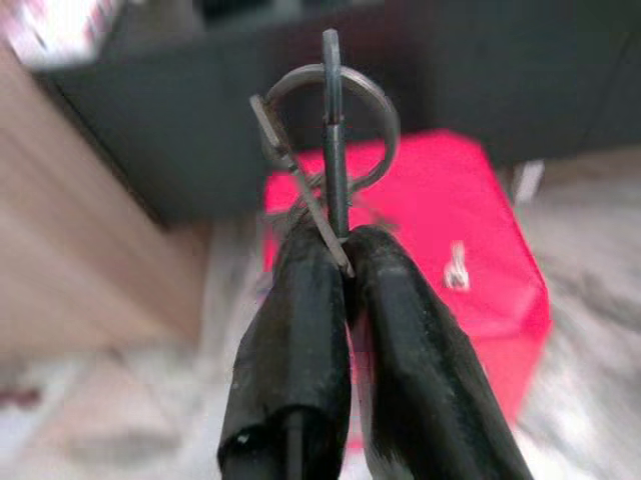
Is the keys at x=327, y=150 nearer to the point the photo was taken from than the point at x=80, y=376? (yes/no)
Yes

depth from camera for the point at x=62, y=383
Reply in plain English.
Measured from the camera, the point at x=62, y=383 is 857 millimetres away.

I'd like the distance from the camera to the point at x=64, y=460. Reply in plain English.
The point at x=64, y=460 lies at roughly 766 millimetres from the camera.

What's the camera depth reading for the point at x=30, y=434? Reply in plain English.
Measured from the camera, the point at x=30, y=434 is 806 millimetres away.

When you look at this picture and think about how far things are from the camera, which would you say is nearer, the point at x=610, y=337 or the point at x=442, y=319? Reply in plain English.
Looking at the point at x=610, y=337 and the point at x=442, y=319, what sits nearer the lens is the point at x=442, y=319.

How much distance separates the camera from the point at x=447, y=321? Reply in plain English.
In this image, the depth of the point at x=447, y=321 is roughly 63 millimetres.

